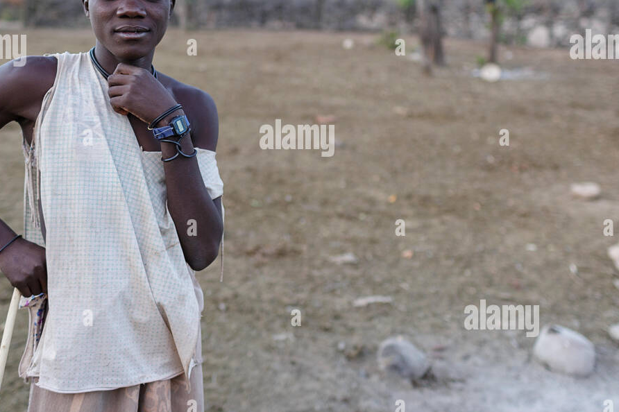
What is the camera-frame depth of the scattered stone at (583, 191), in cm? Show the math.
Edges: (569, 191), (601, 191)
Real size across the view: about 30.7 cm
Apparent size = 601 - 569 = 32 px
Focal length: about 610 px
Distance = focal length * real size / apparent size = 610 * 30.7 / 32 = 585.2 cm
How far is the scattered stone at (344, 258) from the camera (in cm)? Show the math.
Edges: (329, 260), (356, 257)
Real size across the view: about 20.6 cm
Apparent size = sqrt((356 - 329)^2 + (260 - 257)^2) = 27 px
Distance = focal length * real size / apparent size = 610 * 20.6 / 27 = 465.4 cm
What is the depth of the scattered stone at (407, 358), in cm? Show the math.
Edges: (378, 347), (431, 368)
Real size across the view: about 30.5 cm
Apparent size = sqrt((431 - 378)^2 + (368 - 347)^2) = 57 px
Distance = focal length * real size / apparent size = 610 * 30.5 / 57 = 326.4 cm
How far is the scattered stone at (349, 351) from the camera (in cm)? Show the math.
Edges: (337, 350), (365, 351)
Real size across the view: about 16.4 cm
Apparent size = sqrt((365 - 337)^2 + (351 - 350)^2) = 28 px
Distance = focal length * real size / apparent size = 610 * 16.4 / 28 = 357.3 cm
